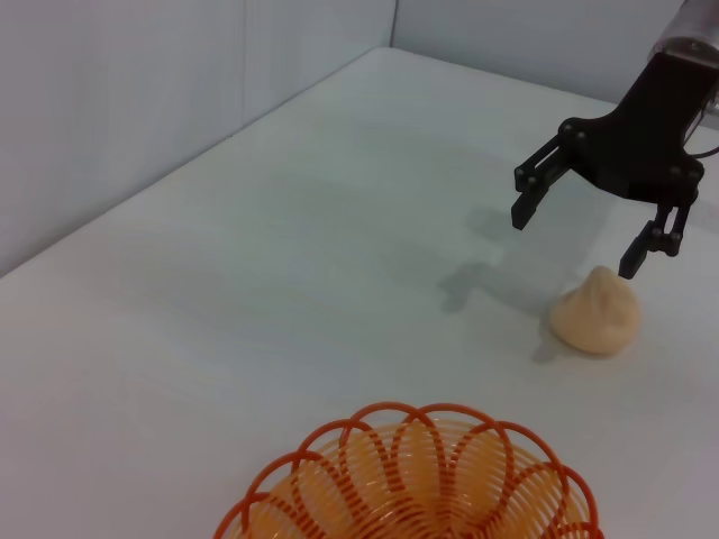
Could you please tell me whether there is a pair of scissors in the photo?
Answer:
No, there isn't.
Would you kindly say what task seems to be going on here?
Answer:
A black robotic gripper seems to be reaching for a small item on the table, perhaps to put it in the basket.
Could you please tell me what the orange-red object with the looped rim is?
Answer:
It appears to be a woven-style basket.
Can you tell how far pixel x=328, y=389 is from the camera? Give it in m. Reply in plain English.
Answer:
Around 0.409 m.
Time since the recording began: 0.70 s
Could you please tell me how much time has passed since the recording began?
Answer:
0.70 seconds have passed since the recording began.
